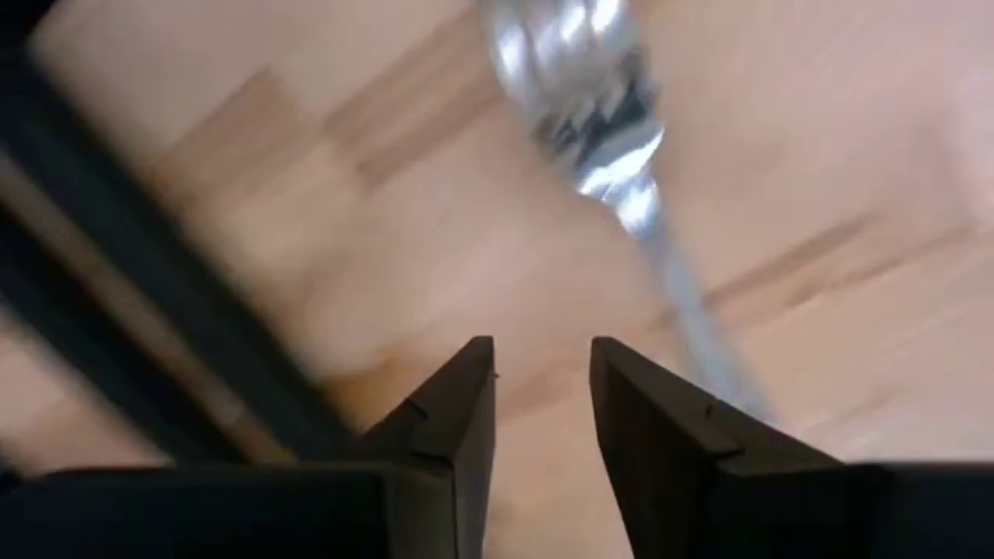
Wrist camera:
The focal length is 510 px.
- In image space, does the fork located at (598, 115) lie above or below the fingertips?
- Above.
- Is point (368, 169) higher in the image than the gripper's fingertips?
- Yes.
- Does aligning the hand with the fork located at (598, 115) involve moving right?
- Yes.
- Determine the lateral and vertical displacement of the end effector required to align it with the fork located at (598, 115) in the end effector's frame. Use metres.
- 0.017m right; 0.048m up.
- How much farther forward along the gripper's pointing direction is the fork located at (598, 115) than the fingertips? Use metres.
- Approximately 0.047m.
